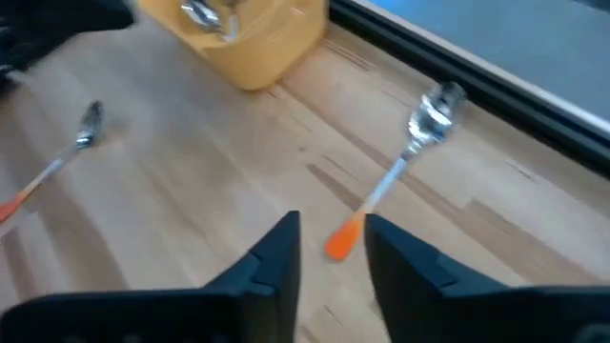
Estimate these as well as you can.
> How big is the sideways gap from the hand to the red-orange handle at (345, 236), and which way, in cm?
Looks like 1.7 cm right.
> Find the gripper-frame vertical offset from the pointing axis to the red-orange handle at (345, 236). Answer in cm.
The gripper should go 7.7 cm down.
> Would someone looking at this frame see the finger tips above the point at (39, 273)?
Yes.
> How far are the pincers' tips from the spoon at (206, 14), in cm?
34.7 cm away.
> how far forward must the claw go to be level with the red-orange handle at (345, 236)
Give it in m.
Around 0.113 m forward.
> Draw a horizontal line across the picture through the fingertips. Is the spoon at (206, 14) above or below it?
The spoon at (206, 14) appears above the fingertips in the picture.
